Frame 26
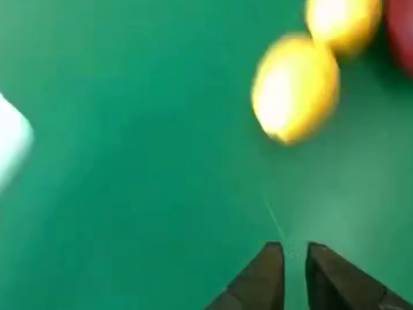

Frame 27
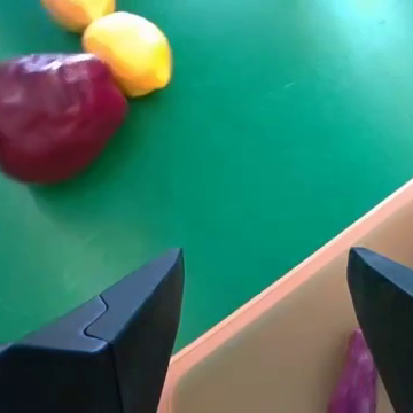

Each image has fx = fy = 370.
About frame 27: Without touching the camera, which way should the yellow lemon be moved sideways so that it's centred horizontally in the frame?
Right
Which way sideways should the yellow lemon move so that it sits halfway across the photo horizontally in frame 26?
Left
